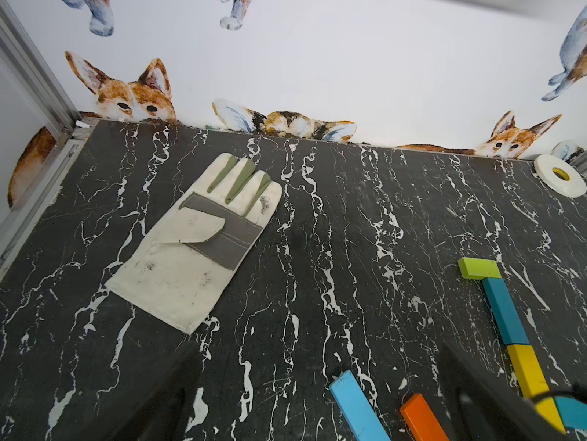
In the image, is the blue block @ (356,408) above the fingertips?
No.
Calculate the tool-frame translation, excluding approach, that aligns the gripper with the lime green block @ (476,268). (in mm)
252mm right and 164mm down.
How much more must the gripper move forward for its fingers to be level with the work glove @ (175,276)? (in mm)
186mm.
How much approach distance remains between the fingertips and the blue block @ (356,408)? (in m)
0.088m.
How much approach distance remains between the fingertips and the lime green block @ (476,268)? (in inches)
10.1in.
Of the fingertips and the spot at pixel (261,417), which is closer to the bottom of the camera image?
The spot at pixel (261,417).
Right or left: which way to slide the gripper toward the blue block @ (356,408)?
Right.
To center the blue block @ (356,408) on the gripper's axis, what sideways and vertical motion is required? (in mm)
39mm right and 209mm down.
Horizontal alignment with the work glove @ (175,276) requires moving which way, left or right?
Left.
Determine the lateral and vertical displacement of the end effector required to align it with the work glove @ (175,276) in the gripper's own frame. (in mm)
186mm left and 120mm down.
